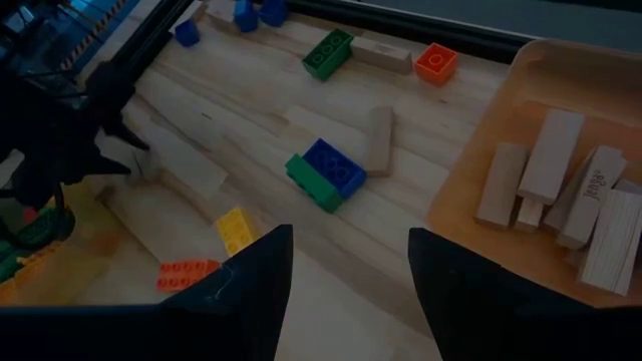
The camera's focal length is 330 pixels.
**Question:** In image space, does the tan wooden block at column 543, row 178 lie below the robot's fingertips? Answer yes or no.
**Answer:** no

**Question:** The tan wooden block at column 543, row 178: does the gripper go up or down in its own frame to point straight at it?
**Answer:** down

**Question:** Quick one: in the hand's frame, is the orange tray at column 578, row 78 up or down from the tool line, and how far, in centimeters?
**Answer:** up: 4.2 cm

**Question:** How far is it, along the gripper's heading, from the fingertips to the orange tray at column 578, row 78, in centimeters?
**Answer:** approximately 19.3 cm

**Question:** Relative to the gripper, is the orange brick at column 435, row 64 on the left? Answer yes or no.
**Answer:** no

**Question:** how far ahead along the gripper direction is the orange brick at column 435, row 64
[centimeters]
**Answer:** approximately 26.3 cm

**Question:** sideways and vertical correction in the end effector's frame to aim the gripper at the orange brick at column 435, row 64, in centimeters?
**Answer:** right: 10.4 cm, up: 5.2 cm

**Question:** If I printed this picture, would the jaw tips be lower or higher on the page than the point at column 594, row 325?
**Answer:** higher

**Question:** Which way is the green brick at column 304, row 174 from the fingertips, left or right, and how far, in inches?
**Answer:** left: 1.2 in

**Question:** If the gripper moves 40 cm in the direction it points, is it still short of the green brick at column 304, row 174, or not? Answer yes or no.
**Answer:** no

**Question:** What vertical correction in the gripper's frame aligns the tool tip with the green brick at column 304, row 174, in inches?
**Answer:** down: 2.1 in

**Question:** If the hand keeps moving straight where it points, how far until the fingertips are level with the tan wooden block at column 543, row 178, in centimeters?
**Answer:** approximately 13.4 cm

